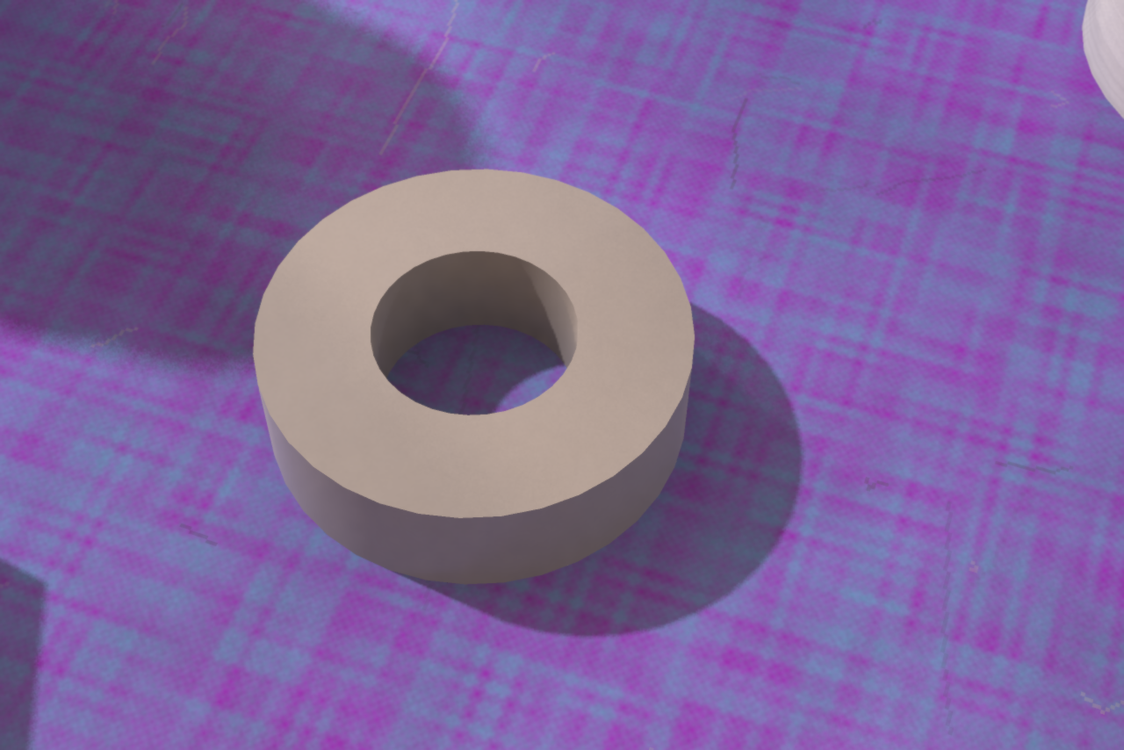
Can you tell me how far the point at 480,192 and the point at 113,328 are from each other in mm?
66

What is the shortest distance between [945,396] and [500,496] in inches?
3.17

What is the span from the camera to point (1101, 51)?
31.6 centimetres

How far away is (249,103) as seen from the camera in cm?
31.5

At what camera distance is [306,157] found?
12.09 inches

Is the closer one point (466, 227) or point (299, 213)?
point (466, 227)

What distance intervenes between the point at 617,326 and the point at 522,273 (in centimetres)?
2.0

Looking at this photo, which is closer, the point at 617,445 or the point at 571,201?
the point at 617,445

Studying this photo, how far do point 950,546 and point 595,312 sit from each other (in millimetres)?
65

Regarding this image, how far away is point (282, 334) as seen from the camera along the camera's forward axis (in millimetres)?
259

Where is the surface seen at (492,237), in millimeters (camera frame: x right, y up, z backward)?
(-11, 22, -271)

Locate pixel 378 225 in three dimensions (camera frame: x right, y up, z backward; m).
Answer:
(-0.030, 0.024, -0.272)

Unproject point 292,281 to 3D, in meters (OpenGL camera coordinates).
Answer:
(-0.042, 0.015, -0.265)

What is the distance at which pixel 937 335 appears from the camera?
0.284 meters

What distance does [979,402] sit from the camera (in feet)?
0.904

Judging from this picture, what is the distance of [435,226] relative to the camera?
0.893 feet

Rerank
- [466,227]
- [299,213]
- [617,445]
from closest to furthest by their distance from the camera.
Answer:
[617,445] < [466,227] < [299,213]

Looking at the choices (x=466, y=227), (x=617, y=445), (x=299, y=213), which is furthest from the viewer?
(x=299, y=213)

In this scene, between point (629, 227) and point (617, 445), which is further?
point (629, 227)

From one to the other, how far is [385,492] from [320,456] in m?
0.012

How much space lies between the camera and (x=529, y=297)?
0.275 metres

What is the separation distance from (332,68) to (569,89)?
0.045 metres

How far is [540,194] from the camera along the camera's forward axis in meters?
0.276
